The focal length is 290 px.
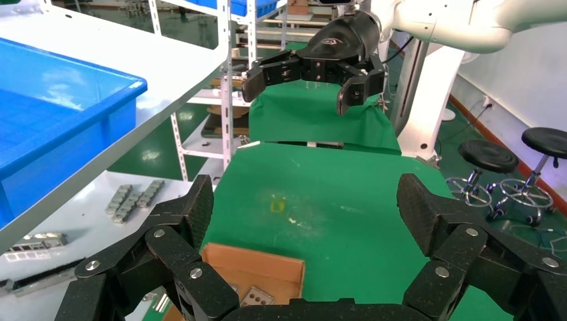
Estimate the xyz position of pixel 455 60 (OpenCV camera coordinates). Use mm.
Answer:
(944, -574, 1595)

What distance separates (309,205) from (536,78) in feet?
8.546

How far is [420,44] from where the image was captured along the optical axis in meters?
1.632

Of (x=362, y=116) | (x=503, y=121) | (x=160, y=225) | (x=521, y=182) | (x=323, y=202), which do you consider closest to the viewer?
(x=160, y=225)

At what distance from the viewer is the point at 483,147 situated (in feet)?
5.838

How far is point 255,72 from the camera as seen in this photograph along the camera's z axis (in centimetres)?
32.1

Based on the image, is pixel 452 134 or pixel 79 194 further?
pixel 452 134

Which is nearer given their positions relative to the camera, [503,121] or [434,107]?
[434,107]

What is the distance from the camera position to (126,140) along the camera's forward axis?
373mm

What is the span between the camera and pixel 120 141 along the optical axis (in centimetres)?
36.0

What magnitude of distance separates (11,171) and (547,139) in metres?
2.302

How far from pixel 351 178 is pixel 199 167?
1614 millimetres

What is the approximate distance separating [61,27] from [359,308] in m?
0.914

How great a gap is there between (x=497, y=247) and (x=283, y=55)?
30.5cm

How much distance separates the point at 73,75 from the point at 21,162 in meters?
0.221

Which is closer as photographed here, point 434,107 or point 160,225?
point 160,225

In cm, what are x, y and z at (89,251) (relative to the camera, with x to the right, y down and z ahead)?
(-46.7, 20.8, 69.0)

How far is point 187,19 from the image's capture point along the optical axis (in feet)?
17.377

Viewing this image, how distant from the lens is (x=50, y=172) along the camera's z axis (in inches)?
10.54

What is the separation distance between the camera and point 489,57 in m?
2.850

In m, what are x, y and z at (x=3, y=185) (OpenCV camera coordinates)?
(-0.219, 0.017, 0.224)

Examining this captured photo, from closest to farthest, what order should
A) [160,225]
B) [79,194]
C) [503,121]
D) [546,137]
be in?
[160,225], [79,194], [546,137], [503,121]

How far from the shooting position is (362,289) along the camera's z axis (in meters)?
0.511
